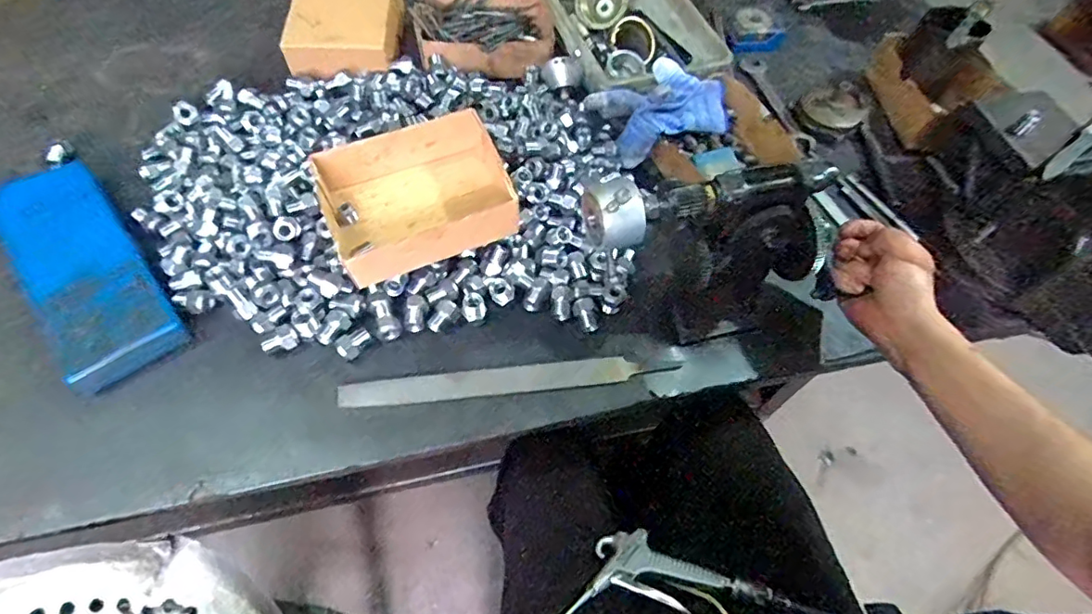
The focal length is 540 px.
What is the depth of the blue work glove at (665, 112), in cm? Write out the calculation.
Endpoints: (583, 102), (728, 128)
Actual size ≈ 16.6 cm
Size in the image = sqrt((728 - 583)^2 + (128 - 102)^2) = 147 px
Distance = focal length * actual size / size in the image = 540 * 16.6 / 147 = 61.0 cm
